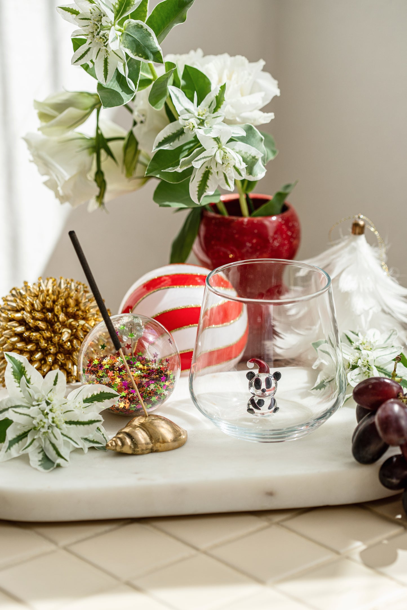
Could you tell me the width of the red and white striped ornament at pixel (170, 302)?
0.070 m or so.
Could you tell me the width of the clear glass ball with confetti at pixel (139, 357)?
0.062 m or so.
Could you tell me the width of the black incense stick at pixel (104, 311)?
0.003 m or so.
